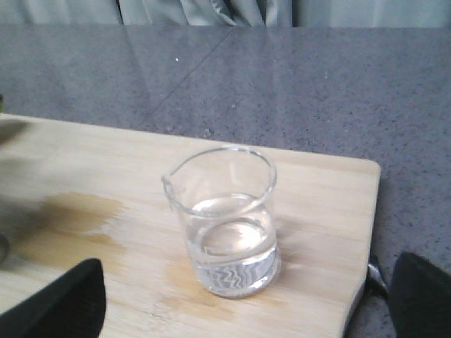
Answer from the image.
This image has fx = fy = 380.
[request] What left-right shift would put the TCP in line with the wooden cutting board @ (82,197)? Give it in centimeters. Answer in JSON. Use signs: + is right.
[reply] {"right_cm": -11.4}
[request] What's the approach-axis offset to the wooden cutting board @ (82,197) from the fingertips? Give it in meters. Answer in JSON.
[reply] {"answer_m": 0.142}
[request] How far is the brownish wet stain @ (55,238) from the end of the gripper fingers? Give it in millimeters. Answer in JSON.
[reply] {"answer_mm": 164}
